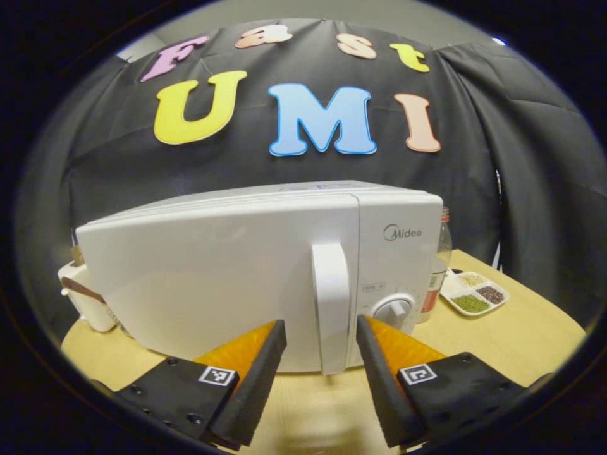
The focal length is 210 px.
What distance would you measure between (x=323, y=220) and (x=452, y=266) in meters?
0.548

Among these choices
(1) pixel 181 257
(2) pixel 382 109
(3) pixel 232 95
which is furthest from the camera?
(2) pixel 382 109

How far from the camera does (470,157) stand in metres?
0.615

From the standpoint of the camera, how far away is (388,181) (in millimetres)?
660

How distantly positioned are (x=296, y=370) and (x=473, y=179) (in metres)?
0.987

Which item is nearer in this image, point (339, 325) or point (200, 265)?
point (339, 325)

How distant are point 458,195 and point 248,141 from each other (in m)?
0.845

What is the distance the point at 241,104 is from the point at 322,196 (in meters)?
0.635

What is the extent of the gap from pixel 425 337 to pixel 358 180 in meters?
0.572

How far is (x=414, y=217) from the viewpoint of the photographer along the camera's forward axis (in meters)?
0.138

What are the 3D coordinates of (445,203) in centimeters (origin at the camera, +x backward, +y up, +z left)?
(-67.1, 11.4, -57.5)

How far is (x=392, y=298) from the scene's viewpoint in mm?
157

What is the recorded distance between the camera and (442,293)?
13.47 inches

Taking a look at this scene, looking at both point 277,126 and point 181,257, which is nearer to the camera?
point 181,257

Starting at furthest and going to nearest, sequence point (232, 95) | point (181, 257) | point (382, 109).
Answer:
point (382, 109) → point (232, 95) → point (181, 257)

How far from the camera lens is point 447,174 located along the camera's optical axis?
647 millimetres

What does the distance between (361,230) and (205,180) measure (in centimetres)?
59.3

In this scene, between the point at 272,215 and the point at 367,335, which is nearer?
the point at 367,335

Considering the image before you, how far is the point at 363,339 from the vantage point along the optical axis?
10.8 centimetres

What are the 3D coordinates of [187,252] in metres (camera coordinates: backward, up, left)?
(-0.146, -0.023, 0.096)

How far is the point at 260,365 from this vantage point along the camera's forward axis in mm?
79

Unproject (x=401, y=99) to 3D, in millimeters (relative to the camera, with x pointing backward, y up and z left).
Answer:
(-589, 598, -383)

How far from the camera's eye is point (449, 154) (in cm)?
63.0
